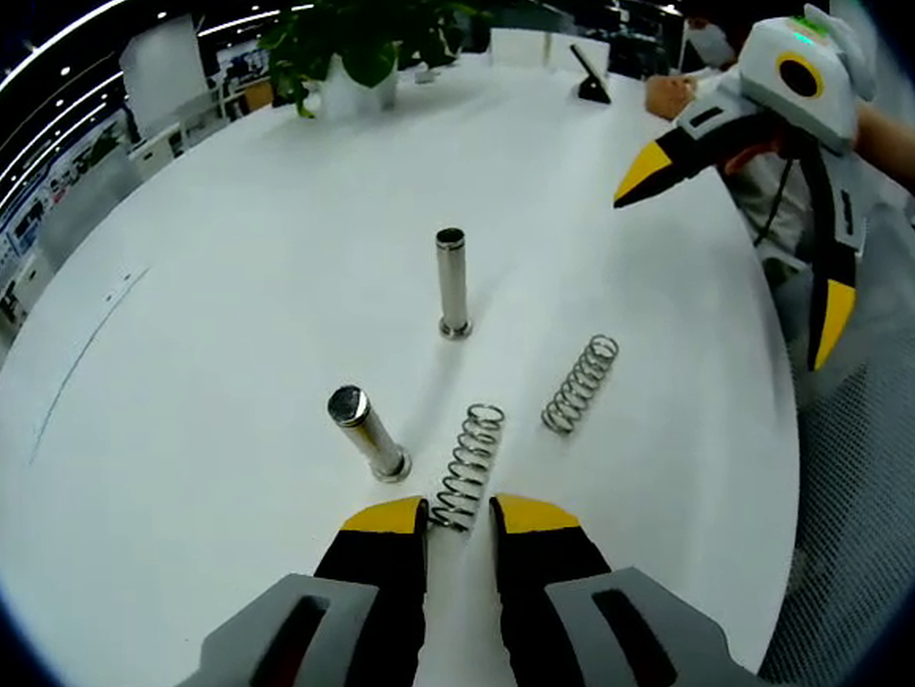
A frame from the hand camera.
Input: The small steel spring at x=469, y=464 — how wide is it in reality, in centimetres? Format: JSON
Output: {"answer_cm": 1.6}
Input: Tell me the distance from the viewpoint to the small steel spring at x=469, y=464. Use centimetres. Format: JSON
Output: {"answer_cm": 13.3}
